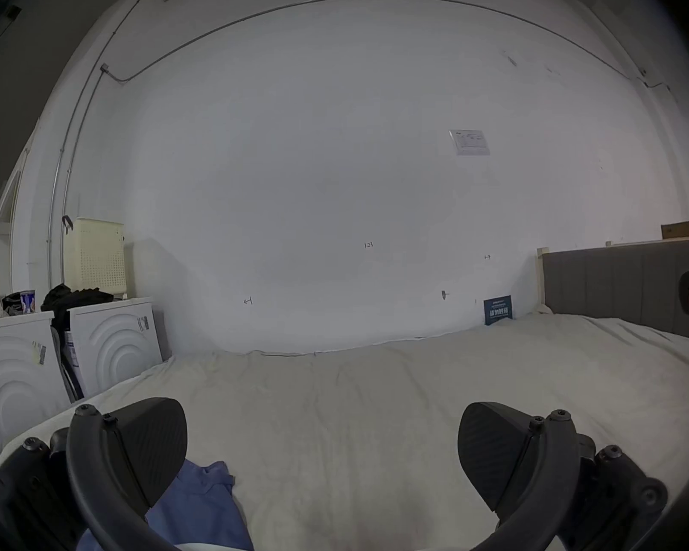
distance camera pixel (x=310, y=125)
117.5 centimetres.
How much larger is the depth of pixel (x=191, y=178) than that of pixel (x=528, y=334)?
43.8 centimetres.
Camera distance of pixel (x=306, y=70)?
116.7 centimetres.
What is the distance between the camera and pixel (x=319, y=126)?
117.3 centimetres.
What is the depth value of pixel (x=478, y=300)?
113.9 centimetres.
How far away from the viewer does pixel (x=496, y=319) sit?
113.0 centimetres.
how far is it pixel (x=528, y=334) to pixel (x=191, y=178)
190.7 centimetres.
